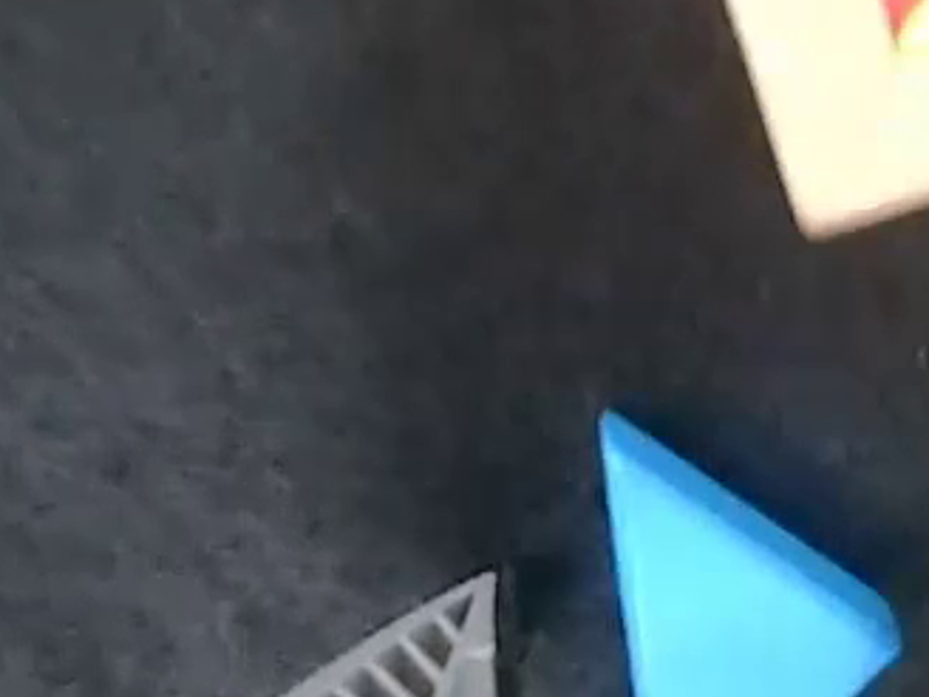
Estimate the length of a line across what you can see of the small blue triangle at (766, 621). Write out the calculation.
True size ≈ 2.6 cm
Opposite edges: (627, 640), (889, 606)
Apparent size = √((889 − 627)² + (640 − 606)²) = 264 px
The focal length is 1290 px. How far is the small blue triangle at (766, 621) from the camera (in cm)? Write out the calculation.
Depth = focal length × true size / apparent size = 1290 × 2.6 / 264 = 12.7 cm
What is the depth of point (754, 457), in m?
0.120
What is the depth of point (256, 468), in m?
0.121
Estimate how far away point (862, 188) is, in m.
0.106
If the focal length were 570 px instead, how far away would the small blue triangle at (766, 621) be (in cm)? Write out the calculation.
Depth = focal length × true size / apparent size = 570 × 2.6 / 264 = 5.6 cm
